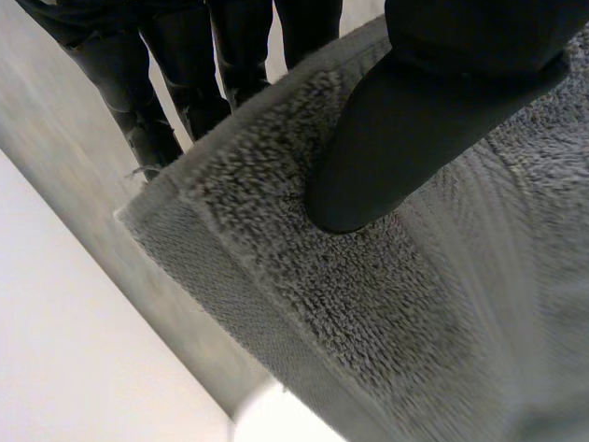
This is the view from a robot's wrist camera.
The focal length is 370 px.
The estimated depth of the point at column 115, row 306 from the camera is 24.8 inches.
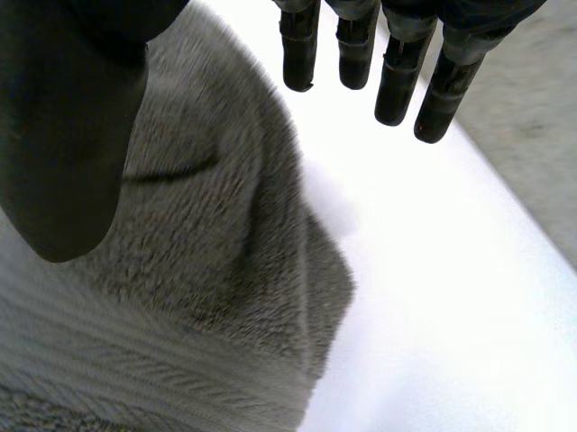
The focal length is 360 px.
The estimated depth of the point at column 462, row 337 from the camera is 12.1 inches.
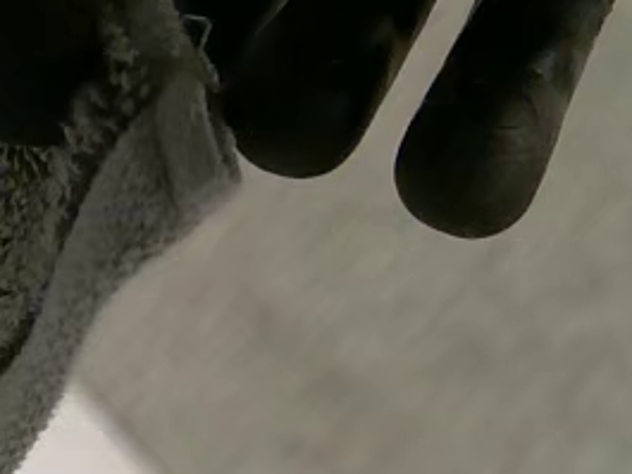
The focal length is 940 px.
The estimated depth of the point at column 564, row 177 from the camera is 26.6 inches.
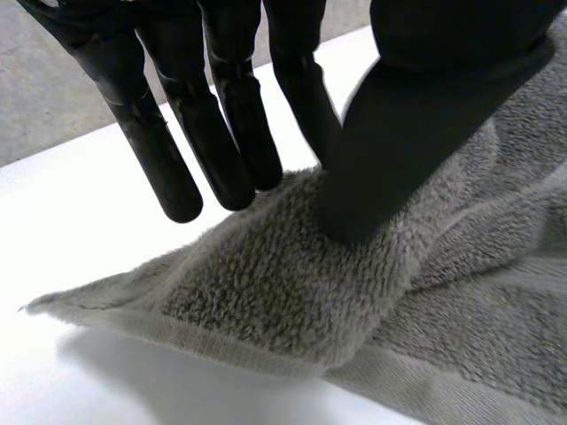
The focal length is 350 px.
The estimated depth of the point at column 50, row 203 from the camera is 16.7 inches.
